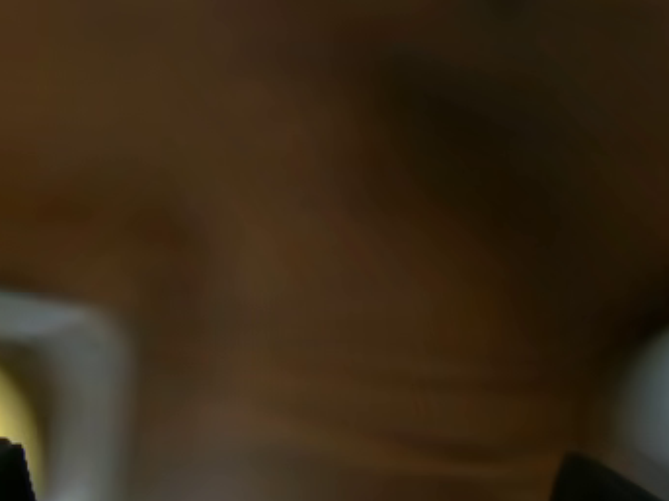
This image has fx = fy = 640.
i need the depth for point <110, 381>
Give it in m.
Its depth is about 0.305 m.
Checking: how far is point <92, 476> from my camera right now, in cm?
Somewhere near 29.7 cm.
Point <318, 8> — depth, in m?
Estimated at 0.346 m.
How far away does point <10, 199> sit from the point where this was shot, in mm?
Looks like 307 mm.
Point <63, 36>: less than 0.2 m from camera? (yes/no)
No
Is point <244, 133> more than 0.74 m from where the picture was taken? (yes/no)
No
